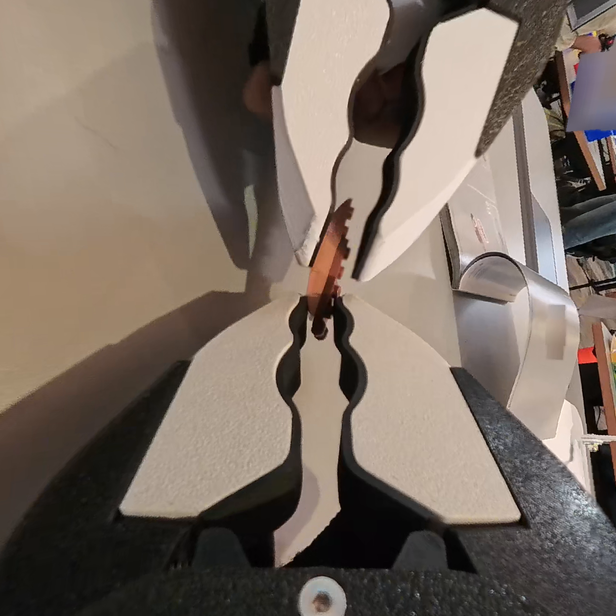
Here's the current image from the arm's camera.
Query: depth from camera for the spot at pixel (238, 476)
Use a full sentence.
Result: The spot at pixel (238, 476) appears at a camera distance of 6.8 cm.
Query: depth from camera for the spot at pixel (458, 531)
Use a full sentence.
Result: The spot at pixel (458, 531) appears at a camera distance of 6.0 cm.
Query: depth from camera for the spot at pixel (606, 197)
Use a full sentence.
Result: The spot at pixel (606, 197) appears at a camera distance of 286.0 cm.
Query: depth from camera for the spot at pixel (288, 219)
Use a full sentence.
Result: The spot at pixel (288, 219) appears at a camera distance of 13.8 cm.
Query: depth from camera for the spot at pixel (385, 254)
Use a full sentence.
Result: The spot at pixel (385, 254) appears at a camera distance of 13.9 cm.
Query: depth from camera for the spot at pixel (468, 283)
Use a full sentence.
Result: The spot at pixel (468, 283) appears at a camera distance of 31.1 cm.
